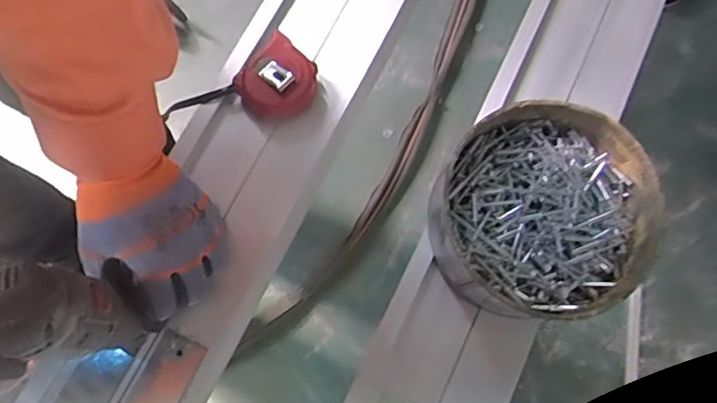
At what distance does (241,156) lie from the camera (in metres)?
0.521

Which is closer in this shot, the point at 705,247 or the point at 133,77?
the point at 133,77

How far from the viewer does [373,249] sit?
42.53 inches

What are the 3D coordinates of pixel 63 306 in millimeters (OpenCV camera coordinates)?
(-168, 60, 314)

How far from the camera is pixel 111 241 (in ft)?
1.367

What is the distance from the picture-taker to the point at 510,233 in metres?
0.437

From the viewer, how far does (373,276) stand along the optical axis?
3.477 feet

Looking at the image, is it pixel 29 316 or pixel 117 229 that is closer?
pixel 29 316

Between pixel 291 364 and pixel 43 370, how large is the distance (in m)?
0.609

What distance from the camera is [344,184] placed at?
1139 millimetres

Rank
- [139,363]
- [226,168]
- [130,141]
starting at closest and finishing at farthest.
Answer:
[130,141] < [139,363] < [226,168]

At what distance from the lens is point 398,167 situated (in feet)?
3.775

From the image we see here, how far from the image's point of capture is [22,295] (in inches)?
12.23

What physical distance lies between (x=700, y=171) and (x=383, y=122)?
0.743 meters

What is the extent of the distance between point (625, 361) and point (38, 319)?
1.037 metres

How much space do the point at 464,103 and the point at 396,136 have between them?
15.6 cm

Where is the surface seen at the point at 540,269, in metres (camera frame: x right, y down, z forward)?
(0.145, 0.054, 0.441)

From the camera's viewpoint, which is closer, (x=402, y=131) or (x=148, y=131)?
(x=148, y=131)

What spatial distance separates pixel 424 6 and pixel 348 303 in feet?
2.145

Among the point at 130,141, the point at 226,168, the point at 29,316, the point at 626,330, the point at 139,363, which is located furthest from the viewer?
the point at 626,330

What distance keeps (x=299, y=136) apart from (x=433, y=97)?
0.693m

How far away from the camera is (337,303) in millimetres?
1055

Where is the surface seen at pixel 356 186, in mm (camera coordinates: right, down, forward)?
(-5, -30, 1140)
